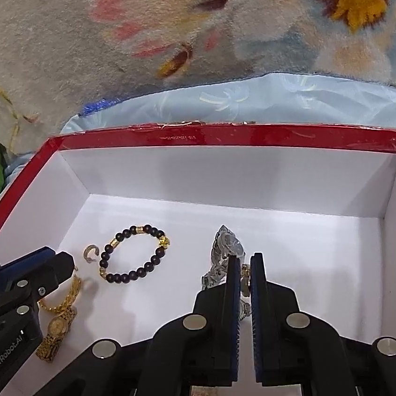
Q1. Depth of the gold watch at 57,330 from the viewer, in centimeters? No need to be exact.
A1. 22 cm.

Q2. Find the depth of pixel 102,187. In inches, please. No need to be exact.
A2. 12 in.

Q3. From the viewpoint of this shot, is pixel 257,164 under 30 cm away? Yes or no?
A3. Yes.

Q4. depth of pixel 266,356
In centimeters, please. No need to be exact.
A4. 7 cm.

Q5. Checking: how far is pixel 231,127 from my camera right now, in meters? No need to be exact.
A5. 0.19 m.

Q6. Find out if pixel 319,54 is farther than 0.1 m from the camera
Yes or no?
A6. Yes.

